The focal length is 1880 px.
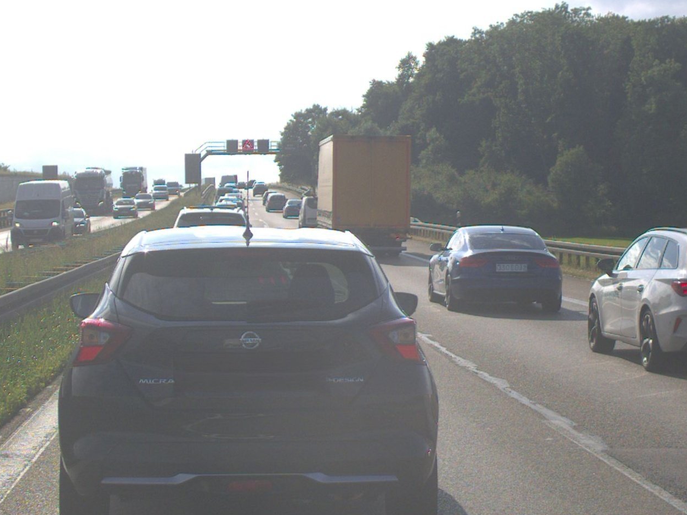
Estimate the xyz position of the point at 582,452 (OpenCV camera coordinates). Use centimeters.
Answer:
(157, 127, 1237)

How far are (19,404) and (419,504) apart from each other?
6334mm

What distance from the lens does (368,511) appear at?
27.4ft

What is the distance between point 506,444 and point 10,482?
3591mm

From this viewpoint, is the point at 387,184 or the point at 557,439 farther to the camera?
the point at 387,184

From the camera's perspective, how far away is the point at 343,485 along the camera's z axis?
808cm

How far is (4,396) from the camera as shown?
14.4 m

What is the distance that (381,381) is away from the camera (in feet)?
27.1

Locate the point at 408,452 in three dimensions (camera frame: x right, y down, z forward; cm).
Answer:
(28, 84, 814)

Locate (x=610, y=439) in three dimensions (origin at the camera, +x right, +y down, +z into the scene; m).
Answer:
(1.84, 1.25, 13.01)

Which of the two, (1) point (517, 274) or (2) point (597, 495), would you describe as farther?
(1) point (517, 274)

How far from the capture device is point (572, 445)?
41.6ft

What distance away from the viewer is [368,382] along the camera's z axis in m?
8.33

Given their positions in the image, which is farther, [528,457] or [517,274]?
[517,274]

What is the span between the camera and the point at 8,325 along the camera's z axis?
58.6 ft

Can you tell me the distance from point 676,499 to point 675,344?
812cm

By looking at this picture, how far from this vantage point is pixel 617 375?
734 inches

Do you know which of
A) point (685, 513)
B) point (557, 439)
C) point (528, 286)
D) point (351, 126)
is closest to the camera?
point (685, 513)

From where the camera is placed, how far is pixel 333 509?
9.81 m

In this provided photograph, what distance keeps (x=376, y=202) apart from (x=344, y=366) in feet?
173

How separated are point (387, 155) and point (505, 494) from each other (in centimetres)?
5078

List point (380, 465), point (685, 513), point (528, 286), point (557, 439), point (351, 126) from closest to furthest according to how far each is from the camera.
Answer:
1. point (380, 465)
2. point (685, 513)
3. point (557, 439)
4. point (528, 286)
5. point (351, 126)

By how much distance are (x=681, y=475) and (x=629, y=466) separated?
438 millimetres
